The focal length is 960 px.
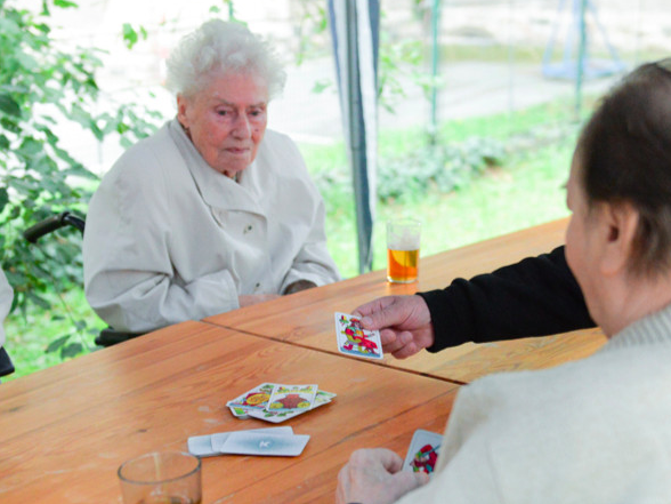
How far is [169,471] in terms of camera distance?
133cm

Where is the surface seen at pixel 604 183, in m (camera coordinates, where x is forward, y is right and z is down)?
(1.10, 0.31, -0.08)

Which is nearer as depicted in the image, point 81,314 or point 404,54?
point 81,314

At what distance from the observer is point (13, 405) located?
1951 mm

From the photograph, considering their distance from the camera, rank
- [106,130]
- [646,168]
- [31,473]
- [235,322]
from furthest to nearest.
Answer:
[106,130] > [235,322] > [31,473] > [646,168]

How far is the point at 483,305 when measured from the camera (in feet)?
7.35

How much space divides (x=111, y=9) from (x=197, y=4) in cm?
137

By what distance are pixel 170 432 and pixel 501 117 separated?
9.83m

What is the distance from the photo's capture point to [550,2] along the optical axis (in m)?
14.0

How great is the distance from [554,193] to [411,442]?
7.38 meters

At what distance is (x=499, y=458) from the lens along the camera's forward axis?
946 millimetres

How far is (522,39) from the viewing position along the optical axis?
1547 cm

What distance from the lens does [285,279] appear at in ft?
10.8

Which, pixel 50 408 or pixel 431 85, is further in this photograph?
pixel 431 85

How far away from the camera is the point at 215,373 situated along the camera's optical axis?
6.97 ft

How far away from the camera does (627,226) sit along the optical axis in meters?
1.09

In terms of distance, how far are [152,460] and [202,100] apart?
187 cm

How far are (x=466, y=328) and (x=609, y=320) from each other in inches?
42.2

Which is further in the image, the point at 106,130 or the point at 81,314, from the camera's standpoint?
the point at 81,314

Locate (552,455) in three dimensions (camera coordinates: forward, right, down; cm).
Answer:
(94, 21, 20)

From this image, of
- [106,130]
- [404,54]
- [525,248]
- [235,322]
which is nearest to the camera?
[235,322]

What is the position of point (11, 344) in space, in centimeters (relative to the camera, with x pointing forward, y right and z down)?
(525, -177, 51)

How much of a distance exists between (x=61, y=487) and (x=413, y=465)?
59 cm
